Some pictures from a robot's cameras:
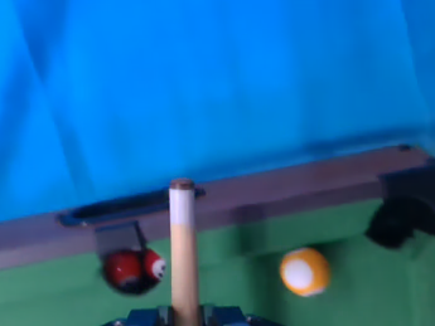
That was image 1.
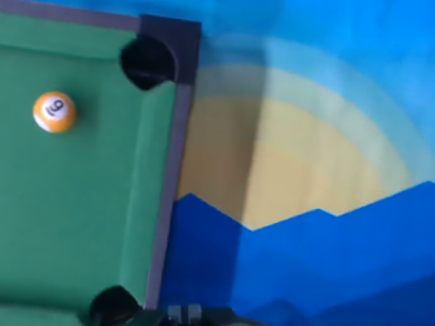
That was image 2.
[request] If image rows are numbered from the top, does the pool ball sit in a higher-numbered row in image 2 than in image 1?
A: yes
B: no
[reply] B
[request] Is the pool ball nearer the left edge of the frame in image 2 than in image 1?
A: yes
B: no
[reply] A
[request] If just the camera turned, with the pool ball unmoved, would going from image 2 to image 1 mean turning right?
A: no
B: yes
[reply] A
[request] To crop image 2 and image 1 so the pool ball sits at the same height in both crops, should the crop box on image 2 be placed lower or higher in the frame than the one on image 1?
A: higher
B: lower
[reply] A
